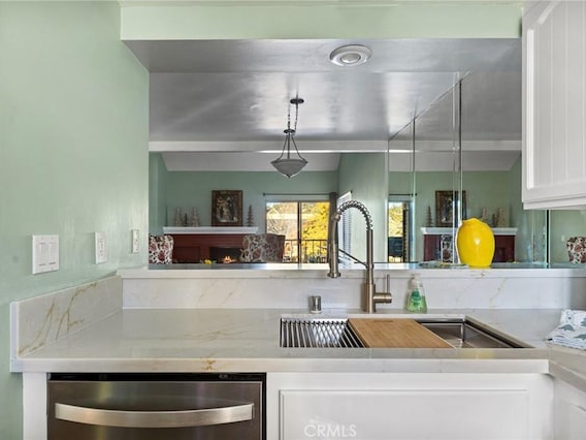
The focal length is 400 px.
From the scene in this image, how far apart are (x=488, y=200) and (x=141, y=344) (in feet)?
6.66

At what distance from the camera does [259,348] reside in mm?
1069

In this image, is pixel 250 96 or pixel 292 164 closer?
pixel 250 96

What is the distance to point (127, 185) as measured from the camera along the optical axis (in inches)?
65.4

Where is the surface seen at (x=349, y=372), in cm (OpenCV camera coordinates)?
(14, 39, 101)

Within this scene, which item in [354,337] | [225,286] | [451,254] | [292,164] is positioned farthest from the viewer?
[292,164]

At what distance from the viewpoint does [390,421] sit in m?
1.02

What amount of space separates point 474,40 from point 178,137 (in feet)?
13.7

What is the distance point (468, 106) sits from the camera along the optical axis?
2501 millimetres

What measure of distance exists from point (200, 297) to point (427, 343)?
0.88m

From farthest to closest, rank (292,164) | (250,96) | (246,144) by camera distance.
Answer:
(246,144) → (292,164) → (250,96)

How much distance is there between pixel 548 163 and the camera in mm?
1345

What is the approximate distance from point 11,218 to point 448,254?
2.49m

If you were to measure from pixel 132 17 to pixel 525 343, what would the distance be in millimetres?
1779

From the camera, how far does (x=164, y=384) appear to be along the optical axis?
98 centimetres

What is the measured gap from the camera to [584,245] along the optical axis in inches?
66.5

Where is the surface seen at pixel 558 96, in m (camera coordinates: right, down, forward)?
(0.85, -0.39, 1.29)

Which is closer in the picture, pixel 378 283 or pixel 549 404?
pixel 549 404

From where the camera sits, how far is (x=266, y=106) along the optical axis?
373 cm

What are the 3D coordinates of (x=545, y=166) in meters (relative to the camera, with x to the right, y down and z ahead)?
(0.85, -0.18, 1.36)

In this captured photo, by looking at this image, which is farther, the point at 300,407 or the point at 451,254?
the point at 451,254

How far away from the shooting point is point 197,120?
4.22m

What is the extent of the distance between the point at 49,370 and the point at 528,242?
7.02ft
